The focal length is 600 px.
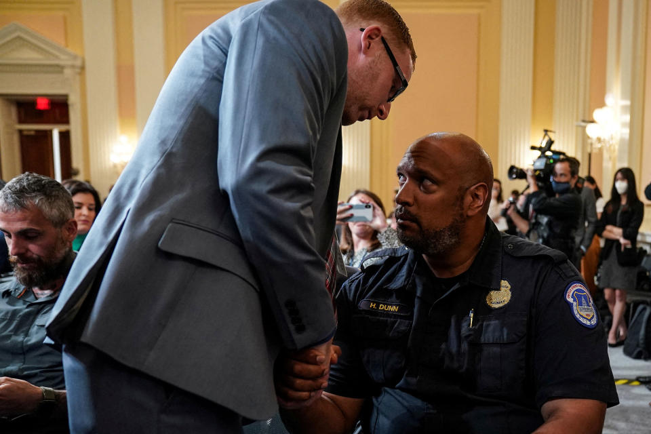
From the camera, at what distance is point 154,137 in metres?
0.97

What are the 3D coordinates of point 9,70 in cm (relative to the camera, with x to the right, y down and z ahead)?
(-550, -254, 1038)

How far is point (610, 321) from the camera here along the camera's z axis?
17.1 feet

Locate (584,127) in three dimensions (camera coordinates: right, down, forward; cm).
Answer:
(413, -143, 950)

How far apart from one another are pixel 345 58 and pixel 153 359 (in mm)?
564

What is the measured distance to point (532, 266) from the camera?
1483 mm

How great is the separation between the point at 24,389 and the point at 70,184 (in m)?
2.33

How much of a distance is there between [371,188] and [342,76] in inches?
374

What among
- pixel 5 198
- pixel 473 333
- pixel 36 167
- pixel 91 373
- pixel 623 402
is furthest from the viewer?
pixel 36 167

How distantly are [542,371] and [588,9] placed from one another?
9.53 m

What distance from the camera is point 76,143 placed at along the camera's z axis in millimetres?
10531

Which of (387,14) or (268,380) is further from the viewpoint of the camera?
(387,14)

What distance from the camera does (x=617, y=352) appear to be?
464 cm

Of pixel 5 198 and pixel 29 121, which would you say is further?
pixel 29 121

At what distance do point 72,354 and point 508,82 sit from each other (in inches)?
403

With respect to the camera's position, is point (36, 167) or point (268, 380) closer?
point (268, 380)

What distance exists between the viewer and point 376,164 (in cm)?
1045

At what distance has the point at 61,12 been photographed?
34.5 feet

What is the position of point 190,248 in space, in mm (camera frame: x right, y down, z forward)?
(-200, 47, 884)

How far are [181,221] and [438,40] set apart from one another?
1015 cm

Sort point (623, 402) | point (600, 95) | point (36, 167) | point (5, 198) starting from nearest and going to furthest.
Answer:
1. point (5, 198)
2. point (623, 402)
3. point (600, 95)
4. point (36, 167)

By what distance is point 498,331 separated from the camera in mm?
1415

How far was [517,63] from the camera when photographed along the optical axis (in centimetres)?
1018
